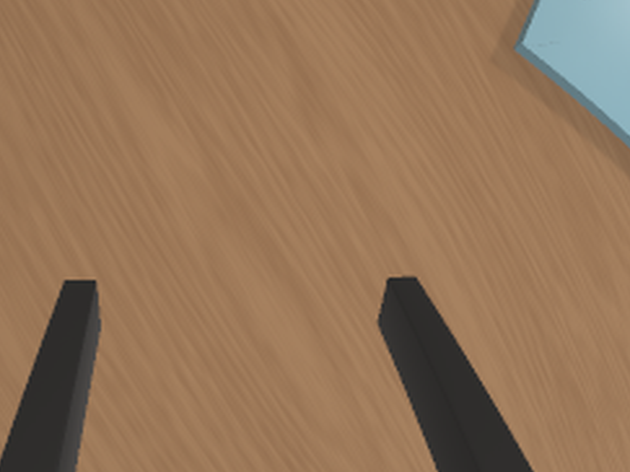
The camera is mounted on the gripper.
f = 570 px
Of the surface at (92,32) and the tile at (626,35), which one is farther from the camera? Tell me briefly. The more distant is the tile at (626,35).
What is the true 3D distance from the tile at (626,35) to the surface at (92,32) (metres)? Tell me briefly. My estimate is 0.209 m.
I want to know how far the surface at (252,289) is from the camera. [metres] Tell me briefly. About 0.180 m.
I want to know how far the surface at (312,247) is from the camera. [metres] Tell me briefly. It's 0.184 m away.
How far do you reckon the surface at (364,242) is from the surface at (312,247) (metres)? Tell me briefly. That's roughly 0.017 m.
So how far away from us is the surface at (574,190) in this picture (metres)? Tell me briefly. Maybe 0.205 m.
How long would a straight line from the surface at (273,115) to the surface at (493,317) be (metres)? Tell me briefly. Close to 0.105 m.
